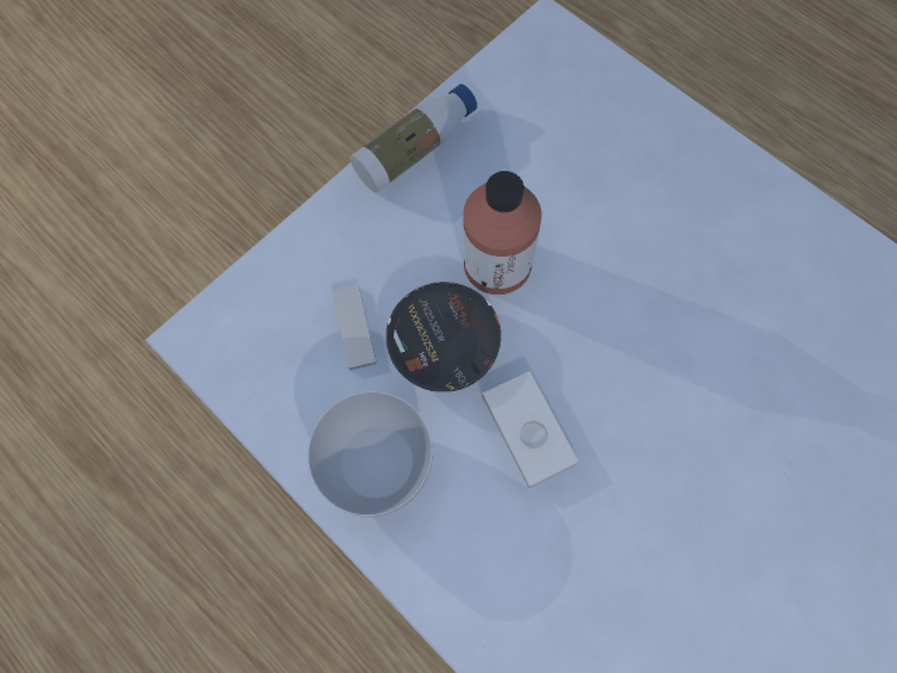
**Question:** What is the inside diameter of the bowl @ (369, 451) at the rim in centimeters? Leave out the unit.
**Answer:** 10

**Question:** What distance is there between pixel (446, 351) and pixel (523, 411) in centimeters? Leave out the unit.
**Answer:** 9

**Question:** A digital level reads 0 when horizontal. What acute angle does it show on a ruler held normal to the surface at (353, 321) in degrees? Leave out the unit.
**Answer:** 90

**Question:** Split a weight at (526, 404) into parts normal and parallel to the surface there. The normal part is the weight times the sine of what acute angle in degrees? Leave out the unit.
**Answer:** 90

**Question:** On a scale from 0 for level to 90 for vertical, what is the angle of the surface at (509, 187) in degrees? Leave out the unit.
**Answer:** 0

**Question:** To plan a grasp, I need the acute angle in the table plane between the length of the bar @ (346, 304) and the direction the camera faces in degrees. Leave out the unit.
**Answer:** 10

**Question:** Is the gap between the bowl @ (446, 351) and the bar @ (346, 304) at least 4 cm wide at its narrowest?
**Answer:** no

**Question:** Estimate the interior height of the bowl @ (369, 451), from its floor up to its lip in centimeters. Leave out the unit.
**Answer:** 5

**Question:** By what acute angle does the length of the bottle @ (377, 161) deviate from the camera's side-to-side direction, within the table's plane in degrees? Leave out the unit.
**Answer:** 41

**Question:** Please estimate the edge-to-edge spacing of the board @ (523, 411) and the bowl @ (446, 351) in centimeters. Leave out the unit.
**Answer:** 1

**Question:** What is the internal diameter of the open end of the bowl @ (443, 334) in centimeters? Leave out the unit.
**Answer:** 10

